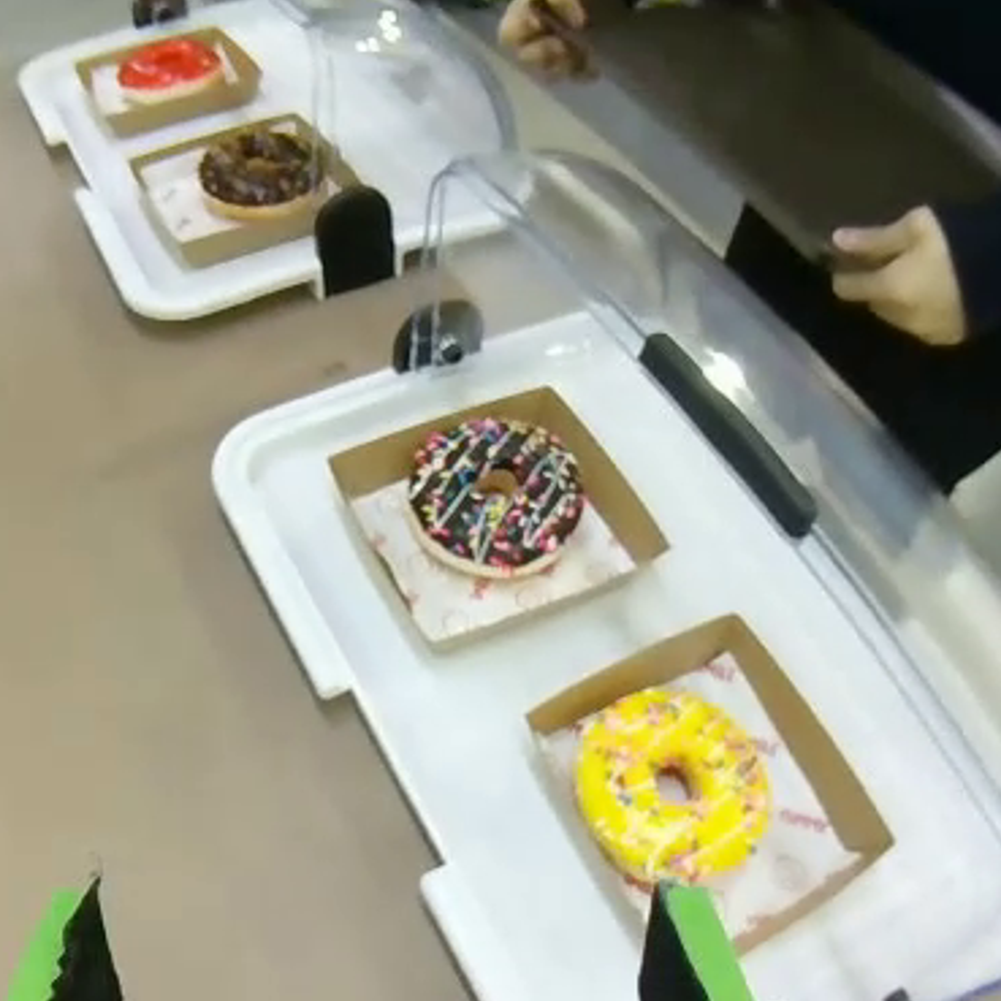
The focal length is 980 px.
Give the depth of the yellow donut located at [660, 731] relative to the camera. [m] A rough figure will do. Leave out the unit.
0.43
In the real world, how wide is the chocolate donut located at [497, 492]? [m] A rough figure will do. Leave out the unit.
0.09
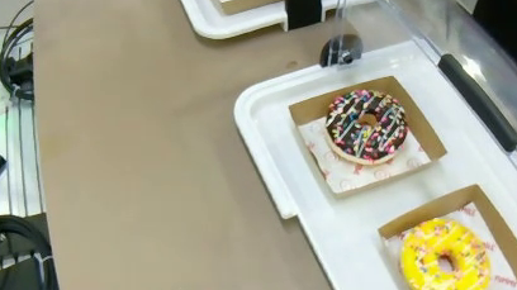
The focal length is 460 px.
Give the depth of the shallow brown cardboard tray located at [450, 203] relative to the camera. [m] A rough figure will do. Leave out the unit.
0.47
